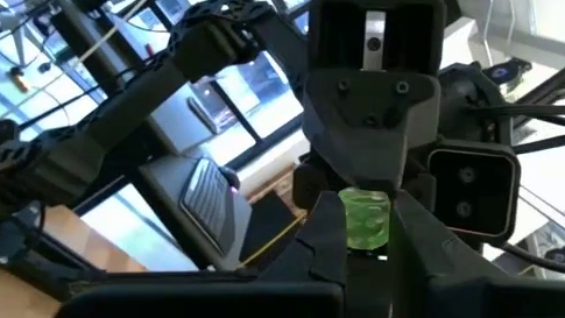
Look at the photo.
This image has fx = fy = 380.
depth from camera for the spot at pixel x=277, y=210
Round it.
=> around 3.36 m
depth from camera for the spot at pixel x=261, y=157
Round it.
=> around 3.46 m
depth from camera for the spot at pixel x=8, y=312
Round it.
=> around 0.48 m
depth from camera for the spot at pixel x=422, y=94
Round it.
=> around 0.18 m
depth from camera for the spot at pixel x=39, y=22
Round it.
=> around 0.99 m
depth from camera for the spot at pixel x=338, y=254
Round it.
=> around 0.07 m
